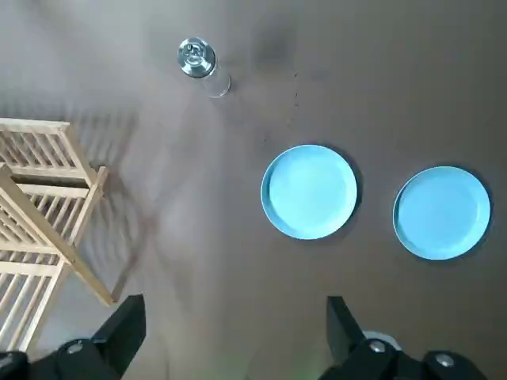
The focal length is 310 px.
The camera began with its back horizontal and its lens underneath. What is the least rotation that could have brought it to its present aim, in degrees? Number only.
8
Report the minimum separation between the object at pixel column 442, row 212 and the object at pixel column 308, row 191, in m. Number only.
0.078
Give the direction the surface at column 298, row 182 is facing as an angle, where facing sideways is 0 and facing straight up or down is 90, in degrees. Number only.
90
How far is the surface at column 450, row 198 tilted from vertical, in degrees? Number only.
89
